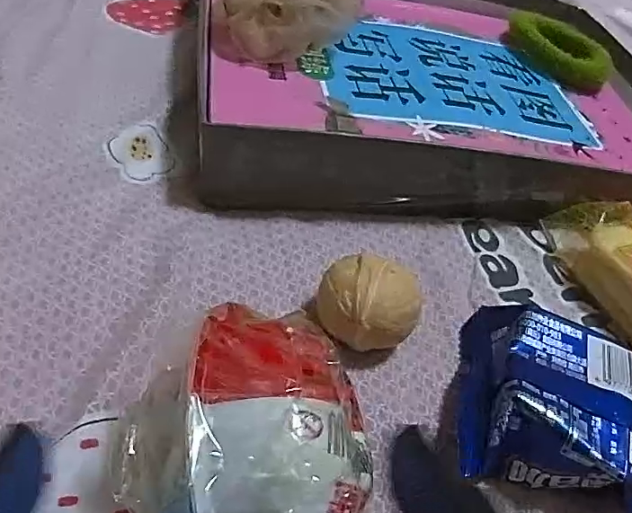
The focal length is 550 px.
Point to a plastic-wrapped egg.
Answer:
(244, 476)

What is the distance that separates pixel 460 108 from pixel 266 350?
8.67 inches

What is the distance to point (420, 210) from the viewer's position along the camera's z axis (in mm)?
228

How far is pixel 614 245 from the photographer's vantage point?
20.2cm

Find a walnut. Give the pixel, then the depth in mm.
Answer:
(369, 305), 160 mm

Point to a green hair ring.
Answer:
(559, 47)

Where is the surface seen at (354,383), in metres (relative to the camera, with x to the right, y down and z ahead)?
(0.012, 0.037, 0.163)

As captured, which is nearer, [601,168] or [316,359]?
[316,359]

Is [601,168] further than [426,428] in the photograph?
Yes

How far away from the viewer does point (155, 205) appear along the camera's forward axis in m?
0.200

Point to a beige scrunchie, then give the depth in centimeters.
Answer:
(289, 1), 27.5 centimeters

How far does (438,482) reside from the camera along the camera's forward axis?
0.093m

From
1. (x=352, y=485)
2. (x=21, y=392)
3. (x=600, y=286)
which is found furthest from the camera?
(x=600, y=286)

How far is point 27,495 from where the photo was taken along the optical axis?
0.296 ft

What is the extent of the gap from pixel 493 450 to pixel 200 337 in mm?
86

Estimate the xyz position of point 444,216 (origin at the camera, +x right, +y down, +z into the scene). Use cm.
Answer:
(5.5, -1.7, 23.3)

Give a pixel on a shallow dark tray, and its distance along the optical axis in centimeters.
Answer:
(410, 181), 21.8 centimeters

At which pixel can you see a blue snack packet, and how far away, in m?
[559,405], 0.140 m

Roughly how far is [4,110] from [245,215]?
0.405 feet

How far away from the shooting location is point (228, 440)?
0.093 m

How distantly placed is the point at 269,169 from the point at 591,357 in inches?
5.14

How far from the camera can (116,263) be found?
175mm

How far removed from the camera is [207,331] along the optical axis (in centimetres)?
10.8
